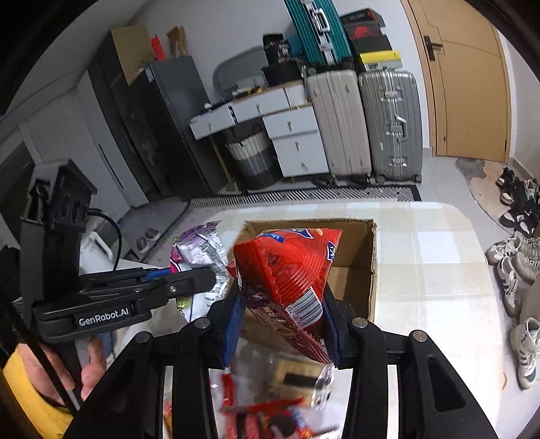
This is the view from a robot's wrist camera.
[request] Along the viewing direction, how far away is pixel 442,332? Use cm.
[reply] 19 centimeters
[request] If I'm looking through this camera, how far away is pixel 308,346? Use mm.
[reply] 92 millimeters
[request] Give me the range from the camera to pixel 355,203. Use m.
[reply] 0.45 meters
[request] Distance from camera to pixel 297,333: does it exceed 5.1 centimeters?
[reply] Yep
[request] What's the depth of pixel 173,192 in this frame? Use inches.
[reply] 85 inches
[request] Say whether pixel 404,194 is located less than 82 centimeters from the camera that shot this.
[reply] Nope
